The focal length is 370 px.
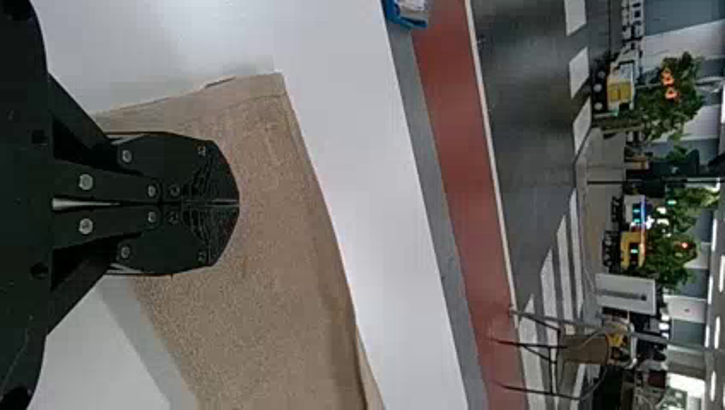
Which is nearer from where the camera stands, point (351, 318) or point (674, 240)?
point (351, 318)

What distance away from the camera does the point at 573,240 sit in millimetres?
5815

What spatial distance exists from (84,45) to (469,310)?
108.20 inches

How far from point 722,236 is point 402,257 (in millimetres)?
13871

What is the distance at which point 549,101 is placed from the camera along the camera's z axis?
4676 millimetres

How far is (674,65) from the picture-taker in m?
7.96

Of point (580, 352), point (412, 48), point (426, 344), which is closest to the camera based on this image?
point (426, 344)

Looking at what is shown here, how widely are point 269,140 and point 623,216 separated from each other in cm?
1080.3

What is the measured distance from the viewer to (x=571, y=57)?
19.009 ft

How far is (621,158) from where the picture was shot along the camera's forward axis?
8141 mm

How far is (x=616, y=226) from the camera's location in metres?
9.07

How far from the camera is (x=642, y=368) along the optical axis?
666.0 cm

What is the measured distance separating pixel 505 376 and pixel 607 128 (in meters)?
6.17

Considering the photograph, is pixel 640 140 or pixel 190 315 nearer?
pixel 190 315

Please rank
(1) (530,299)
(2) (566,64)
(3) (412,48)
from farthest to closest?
(2) (566,64), (1) (530,299), (3) (412,48)

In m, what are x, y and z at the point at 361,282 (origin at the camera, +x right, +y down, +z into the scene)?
(-0.001, 0.088, 0.409)

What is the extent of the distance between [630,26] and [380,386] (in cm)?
1497.5

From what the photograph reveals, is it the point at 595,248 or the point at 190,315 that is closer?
the point at 190,315

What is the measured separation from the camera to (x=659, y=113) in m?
7.10

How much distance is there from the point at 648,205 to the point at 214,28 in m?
12.12

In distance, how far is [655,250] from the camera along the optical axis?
29.079 feet

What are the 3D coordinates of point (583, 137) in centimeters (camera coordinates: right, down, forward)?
(404.9, -121.0, 673.0)

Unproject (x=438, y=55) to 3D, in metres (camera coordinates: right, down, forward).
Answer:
(0.465, -0.908, 2.263)
